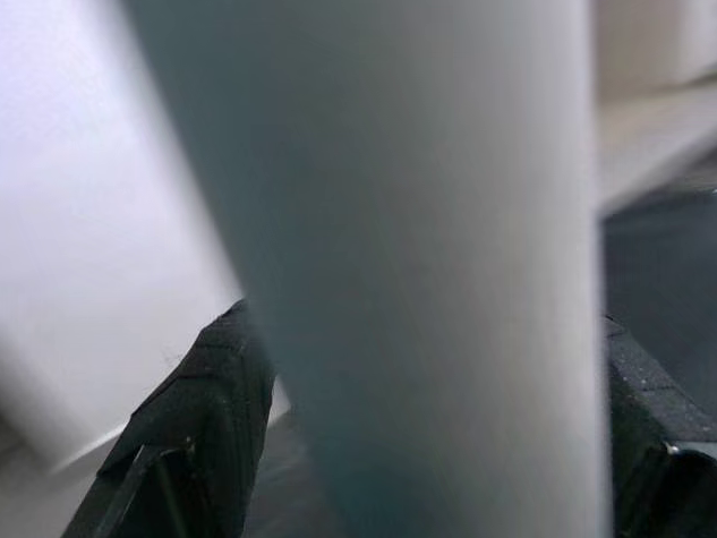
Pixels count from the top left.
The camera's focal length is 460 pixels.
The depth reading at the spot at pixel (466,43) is 49 millimeters.
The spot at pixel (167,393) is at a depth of 70 millimeters.
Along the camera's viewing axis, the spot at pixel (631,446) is 62 millimeters out.
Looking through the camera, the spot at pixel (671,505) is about 60 millimeters away.
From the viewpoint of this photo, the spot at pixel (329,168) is 51 millimeters away.
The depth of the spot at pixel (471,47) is 49 millimeters.
